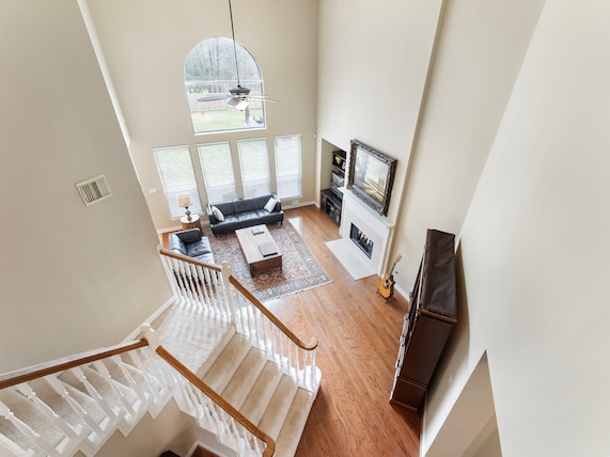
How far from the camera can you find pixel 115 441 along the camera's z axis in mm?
2618

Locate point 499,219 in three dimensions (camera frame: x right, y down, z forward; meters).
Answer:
(1.70, -0.08, 2.44)

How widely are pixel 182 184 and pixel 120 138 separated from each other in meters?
4.63

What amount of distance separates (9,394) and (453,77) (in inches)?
236

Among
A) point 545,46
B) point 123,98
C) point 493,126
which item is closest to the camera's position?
point 545,46

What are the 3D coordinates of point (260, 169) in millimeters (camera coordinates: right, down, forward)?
(-1335, -1779, 8431)

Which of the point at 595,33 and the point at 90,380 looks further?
the point at 90,380

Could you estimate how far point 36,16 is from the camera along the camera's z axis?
2.41m

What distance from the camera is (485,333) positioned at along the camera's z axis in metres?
2.16

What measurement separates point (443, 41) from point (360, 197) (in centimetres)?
317

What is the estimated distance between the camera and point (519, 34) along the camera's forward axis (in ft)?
9.47

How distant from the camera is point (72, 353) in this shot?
9.67ft

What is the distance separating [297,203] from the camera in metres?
9.17

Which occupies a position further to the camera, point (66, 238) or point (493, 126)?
point (493, 126)

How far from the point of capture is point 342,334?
491 centimetres

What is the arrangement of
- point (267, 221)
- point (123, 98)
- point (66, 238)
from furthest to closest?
point (267, 221)
point (123, 98)
point (66, 238)

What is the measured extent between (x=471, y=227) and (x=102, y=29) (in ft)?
24.5

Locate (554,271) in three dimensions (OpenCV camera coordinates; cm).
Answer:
(130, 22, 145)

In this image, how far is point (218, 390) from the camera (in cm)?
334

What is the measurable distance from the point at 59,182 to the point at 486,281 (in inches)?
159

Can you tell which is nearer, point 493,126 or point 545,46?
point 545,46

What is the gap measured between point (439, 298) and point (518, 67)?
258 cm

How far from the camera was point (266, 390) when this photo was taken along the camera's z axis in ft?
11.6
